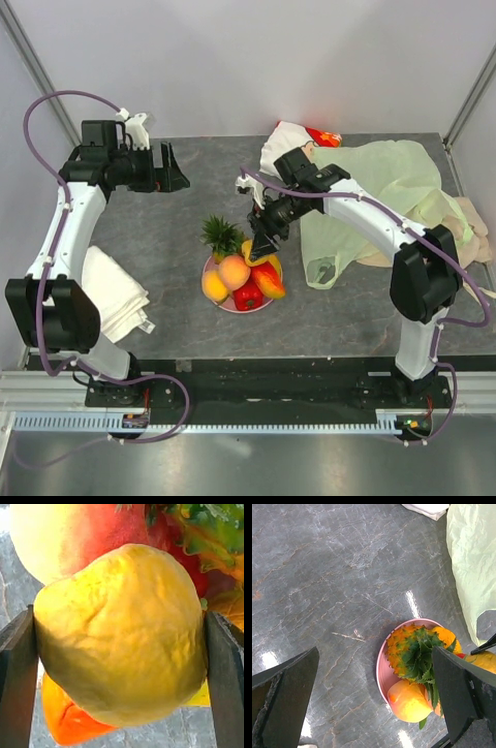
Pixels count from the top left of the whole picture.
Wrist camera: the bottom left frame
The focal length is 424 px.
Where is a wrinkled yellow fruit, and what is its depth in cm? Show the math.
Position in the image: (120, 635)
Edge pixels: (93, 562), (141, 724)
Apparent span = sqrt((141 - 93)^2 + (724 - 562)^2) = 169 px
Physical span ≈ 5.3 cm
Distance = focal length * physical span / apparent span = 424 * 5.3 / 169 = 13.3 cm
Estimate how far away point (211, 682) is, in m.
0.141
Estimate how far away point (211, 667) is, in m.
0.137
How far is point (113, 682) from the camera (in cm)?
12.4
